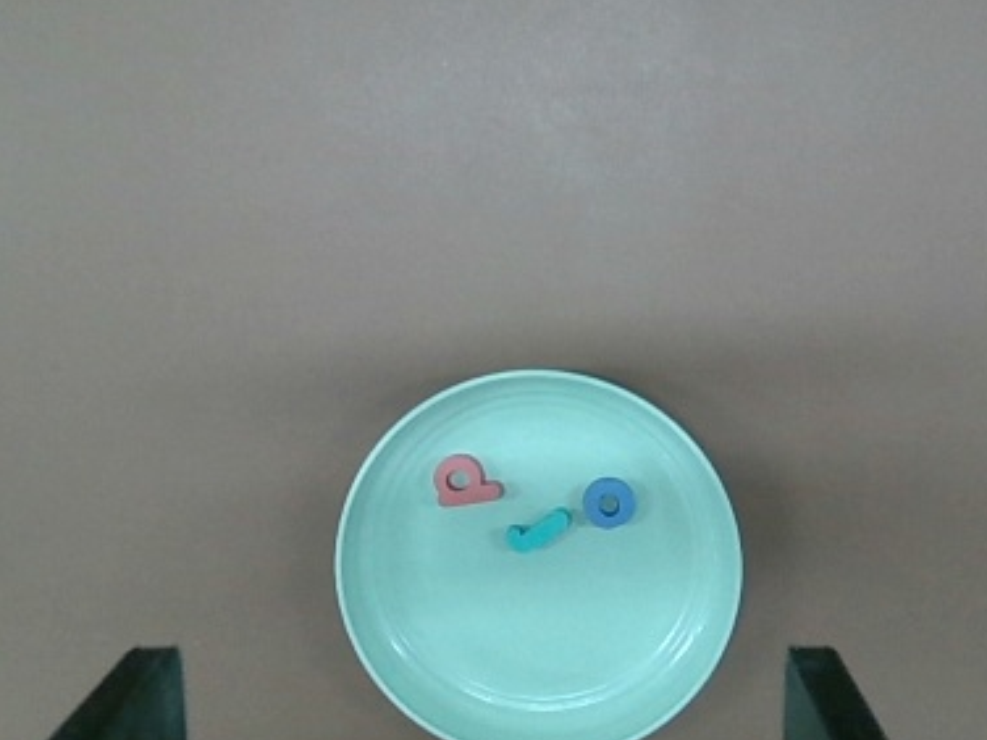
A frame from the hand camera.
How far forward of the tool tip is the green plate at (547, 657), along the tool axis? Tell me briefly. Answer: Around 0.343 m forward.
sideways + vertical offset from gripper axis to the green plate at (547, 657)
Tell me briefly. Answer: Go 0.008 m to the right and 0.159 m down.
